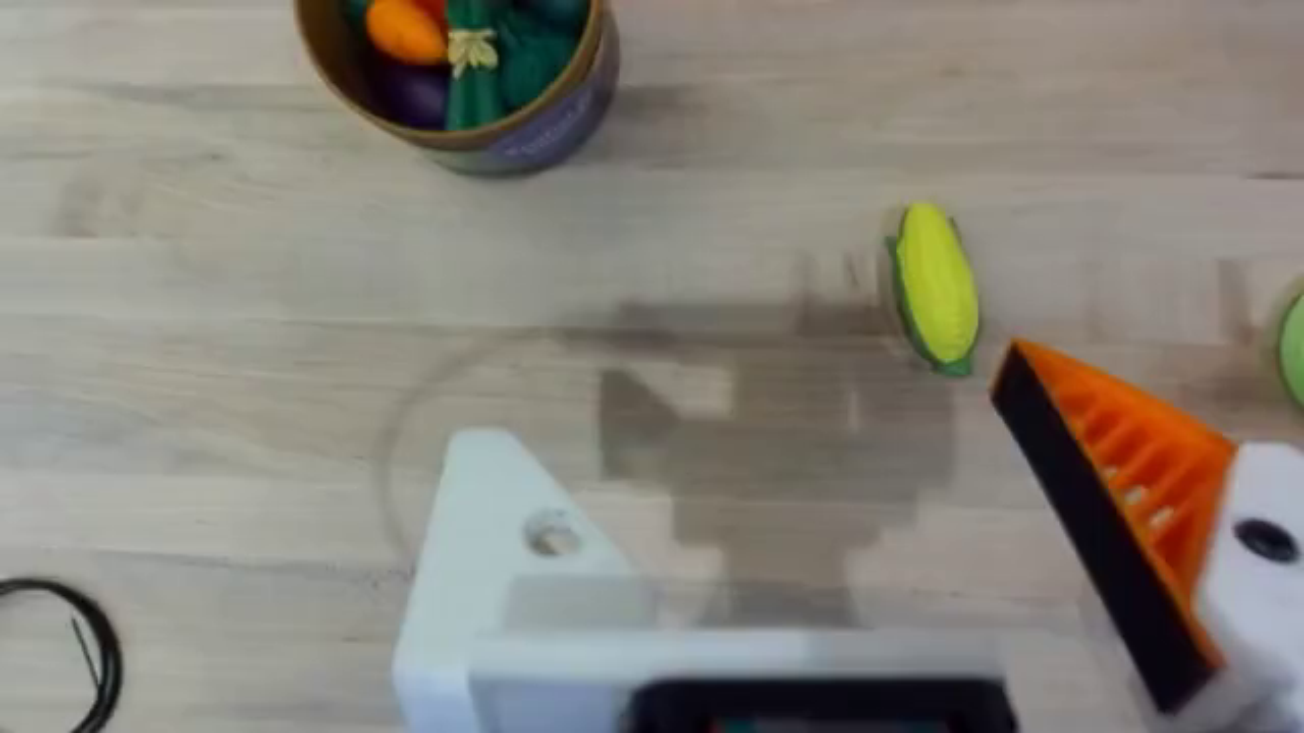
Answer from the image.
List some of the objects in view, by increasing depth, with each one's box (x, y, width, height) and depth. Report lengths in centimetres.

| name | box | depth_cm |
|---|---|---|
| green toy vegetable | [446, 0, 61, 130] | 34.9 |
| green toy vegetable | [497, 10, 80, 100] | 36.0 |
| round cardboard container | [295, 0, 324, 175] | 36.6 |
| green toy vegetable | [886, 204, 94, 173] | 37.2 |
| green round object | [1280, 297, 24, 110] | 39.8 |

